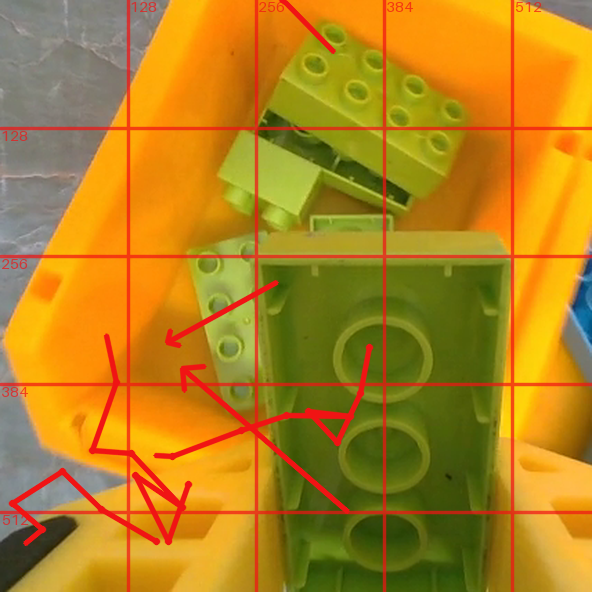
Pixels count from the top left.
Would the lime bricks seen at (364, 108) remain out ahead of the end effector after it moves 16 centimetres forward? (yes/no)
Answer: no
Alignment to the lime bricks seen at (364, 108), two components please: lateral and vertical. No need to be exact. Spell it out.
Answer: left: one centimetre, up: four centimetres
